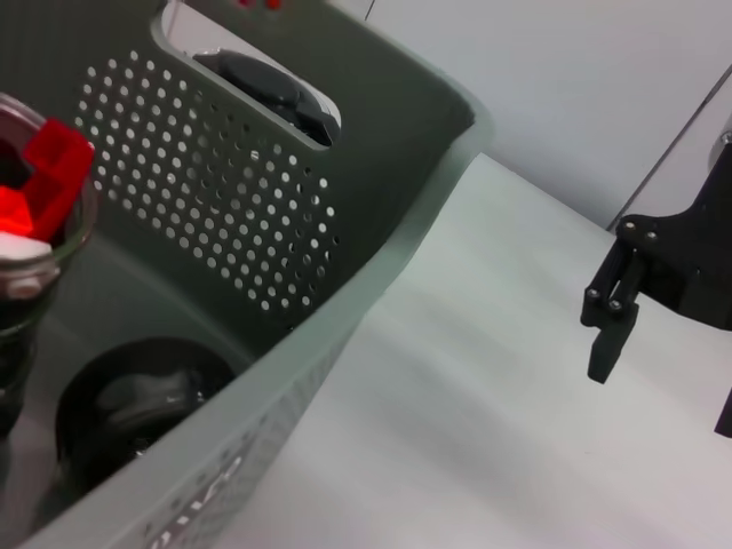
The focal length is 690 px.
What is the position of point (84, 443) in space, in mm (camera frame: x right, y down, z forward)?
(-99, 59, 255)

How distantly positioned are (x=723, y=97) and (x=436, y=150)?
561mm

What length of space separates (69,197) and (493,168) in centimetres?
64.0

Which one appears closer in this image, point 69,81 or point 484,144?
point 484,144

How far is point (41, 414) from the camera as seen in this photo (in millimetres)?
315

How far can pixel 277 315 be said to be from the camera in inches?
15.17

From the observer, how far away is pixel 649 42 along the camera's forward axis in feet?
2.446

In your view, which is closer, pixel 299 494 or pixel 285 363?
pixel 285 363

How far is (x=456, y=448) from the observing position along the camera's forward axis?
0.416 metres

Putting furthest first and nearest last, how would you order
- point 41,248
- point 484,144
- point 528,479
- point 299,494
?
point 528,479 > point 299,494 > point 484,144 > point 41,248

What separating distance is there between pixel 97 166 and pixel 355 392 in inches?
7.74

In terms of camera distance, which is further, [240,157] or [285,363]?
[240,157]

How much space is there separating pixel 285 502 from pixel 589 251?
1.666 ft

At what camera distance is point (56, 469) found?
298mm

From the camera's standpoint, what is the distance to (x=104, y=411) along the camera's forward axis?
0.256 metres

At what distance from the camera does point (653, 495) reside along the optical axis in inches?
18.18

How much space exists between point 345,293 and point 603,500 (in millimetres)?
306

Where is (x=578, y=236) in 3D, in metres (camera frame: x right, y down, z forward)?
(0.237, -0.047, 0.755)

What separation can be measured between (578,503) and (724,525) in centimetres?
12.5

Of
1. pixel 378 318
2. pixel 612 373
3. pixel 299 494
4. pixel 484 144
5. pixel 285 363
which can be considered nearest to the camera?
pixel 285 363

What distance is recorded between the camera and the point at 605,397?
0.528 metres

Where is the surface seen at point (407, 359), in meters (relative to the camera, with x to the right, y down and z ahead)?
(0.033, 0.053, 0.461)

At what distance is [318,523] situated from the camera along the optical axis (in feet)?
1.099
